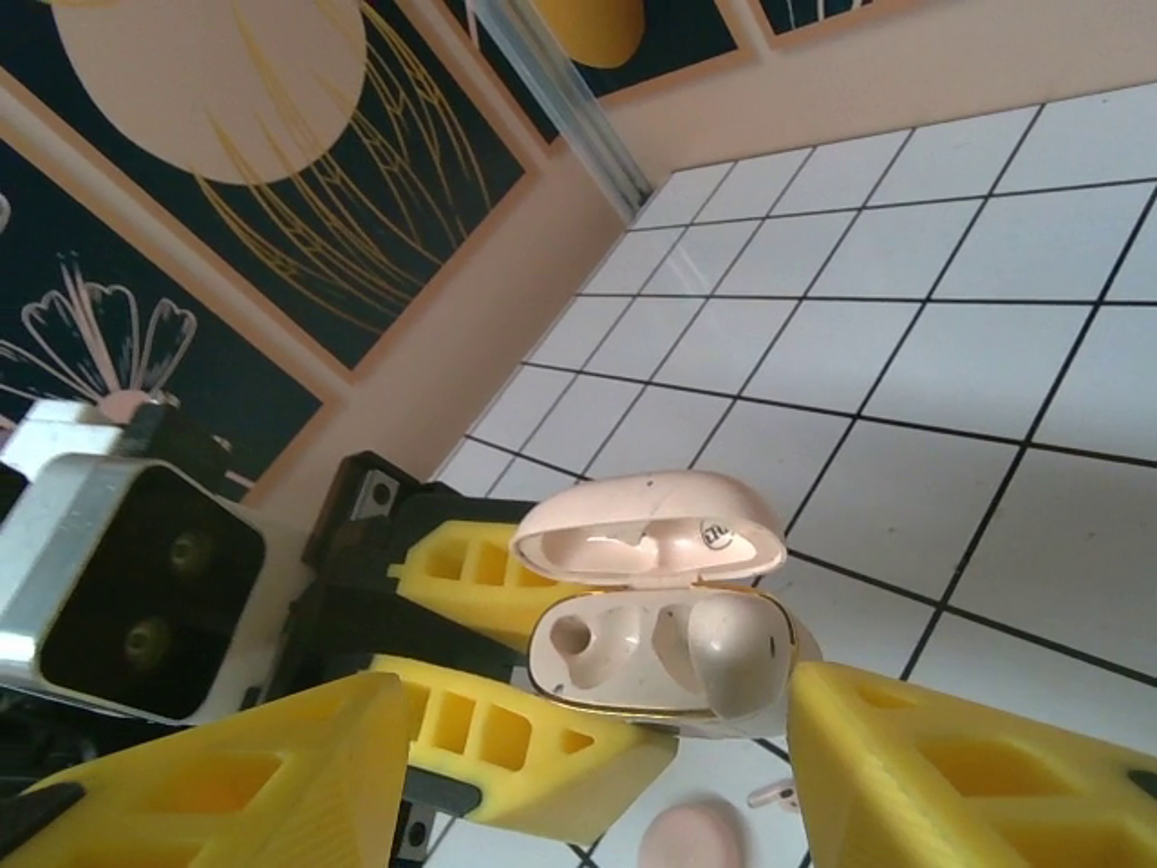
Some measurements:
Express, in the camera's frame, the shift needed to bring the round pink disc at pixel [693, 836] to the location of the case at pixel [637, 650]: left/right, up/down, forward/back. A rough figure will do.
left 45 mm, up 155 mm, back 217 mm

Depth from the camera, the lid at pixel [677, 528] as reference: is the round pink disc at pixel [693, 836] farther or closer?
farther

In the frame, which way do you look from the earbud at pixel [736, 633] to find the round pink disc at pixel [693, 836]: down or up?
down

Answer down or up: on screen, which way is the round pink disc at pixel [693, 836] from the lid at pixel [677, 528]?
down

When the earbud at pixel [736, 633] is the comparison point, does the round pink disc at pixel [693, 836] sit closer to the camera or farther from it?
farther

